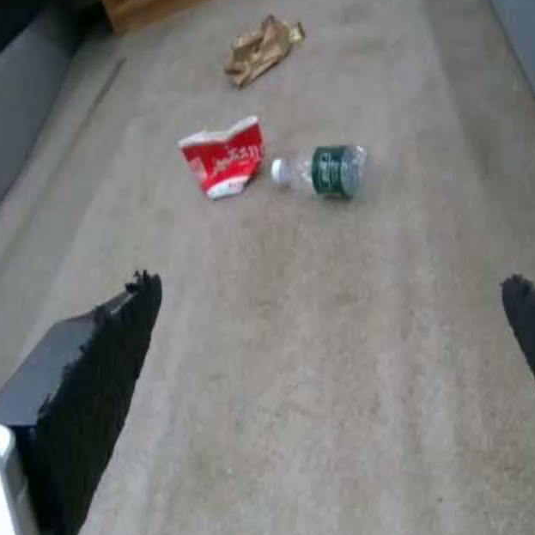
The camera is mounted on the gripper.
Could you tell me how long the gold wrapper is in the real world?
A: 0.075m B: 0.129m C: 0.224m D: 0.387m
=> C
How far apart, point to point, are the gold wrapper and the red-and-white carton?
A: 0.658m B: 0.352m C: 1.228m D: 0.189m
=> B
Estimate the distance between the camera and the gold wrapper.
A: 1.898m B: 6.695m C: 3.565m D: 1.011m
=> D
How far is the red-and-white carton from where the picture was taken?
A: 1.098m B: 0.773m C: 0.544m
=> B
